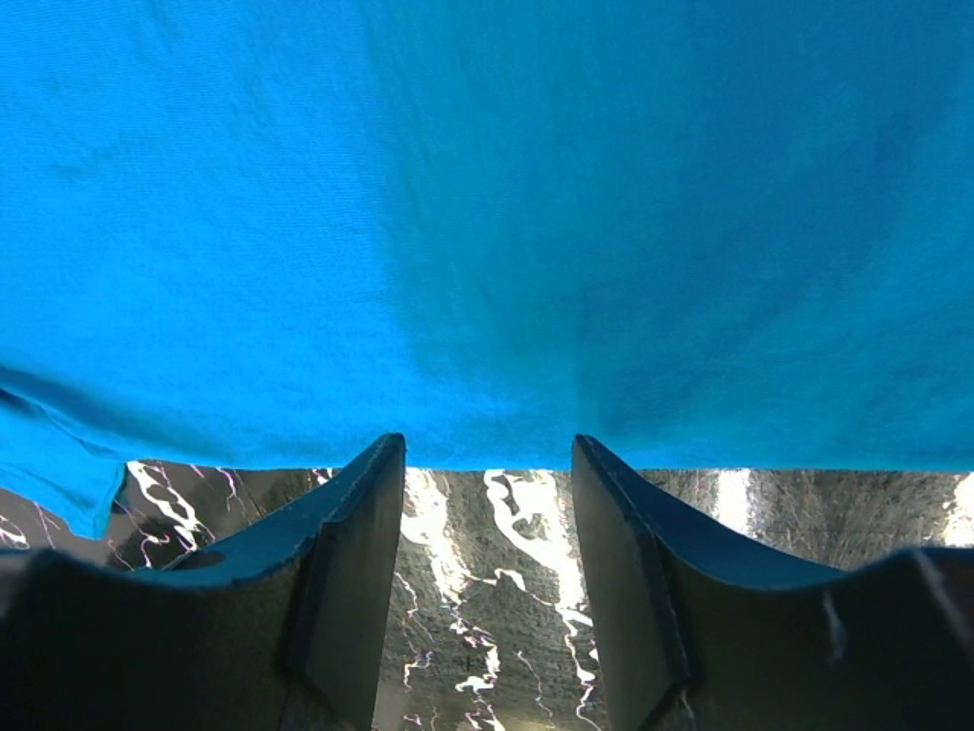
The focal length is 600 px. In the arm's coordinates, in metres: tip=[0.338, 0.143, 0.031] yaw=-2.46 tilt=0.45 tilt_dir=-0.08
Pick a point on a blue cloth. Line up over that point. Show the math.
Blue cloth: pixel (489, 232)
Going straight down, the gripper lands at: (510, 404)
Offset right in the image ≈ -0.005 m
Offset up in the image ≈ 0.049 m
Image right, in the arm's axes = (cos(yaw), sin(yaw)) = (cos(-2.46), sin(-2.46)) = (-0.777, -0.630)
Image up, in the arm's axes = (-sin(yaw), cos(yaw)) = (0.630, -0.777)
Move = offset right · image right + offset up · image up = -0.005 · (-0.777, -0.630) + 0.049 · (0.630, -0.777) = (0.035, -0.035) m
Target = tip + move = (0.338, 0.143) + (0.035, -0.035) = (0.373, 0.108) m
Distance to move = √(0.035² + (-0.035)²) = 0.049 m
Lined up before moving (within 0.02 m)? 0.049 ≥ 0.02, so no
